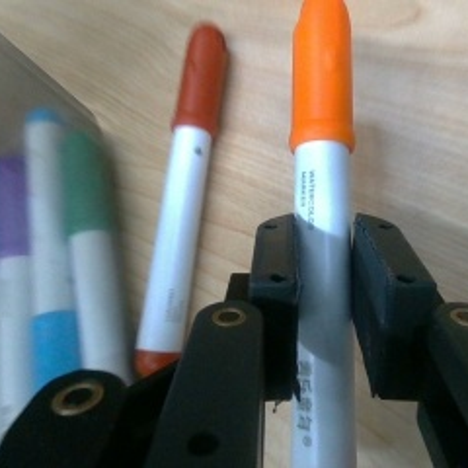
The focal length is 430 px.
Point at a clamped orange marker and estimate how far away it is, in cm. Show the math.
Pixel: (322, 147)
Edge pixels: (299, 234), (350, 234)
Size in pixels = 350 - 299 = 51 px
True size ~ 1.2 cm
Distance from the camera = focal length * true size / size in pixels = 430 * 1.2 / 51 = 10.1 cm
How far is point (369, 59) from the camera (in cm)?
15.6
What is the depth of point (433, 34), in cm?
15.1
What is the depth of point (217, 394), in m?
0.06
